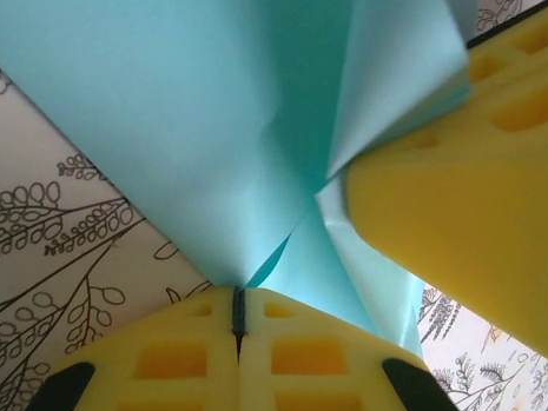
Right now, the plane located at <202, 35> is 5.5 cm from the gripper tips.
